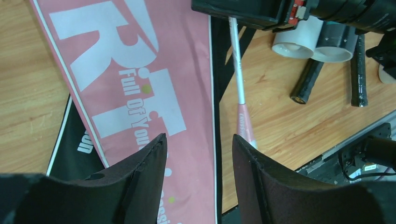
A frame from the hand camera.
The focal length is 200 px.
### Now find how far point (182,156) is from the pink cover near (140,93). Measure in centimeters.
9.7 centimeters

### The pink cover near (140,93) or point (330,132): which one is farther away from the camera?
point (330,132)

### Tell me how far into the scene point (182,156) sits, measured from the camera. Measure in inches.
10.5 inches

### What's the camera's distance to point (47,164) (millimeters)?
242 millimeters

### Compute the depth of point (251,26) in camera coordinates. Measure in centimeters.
21.3 centimeters

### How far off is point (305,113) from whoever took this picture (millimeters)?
407 millimeters

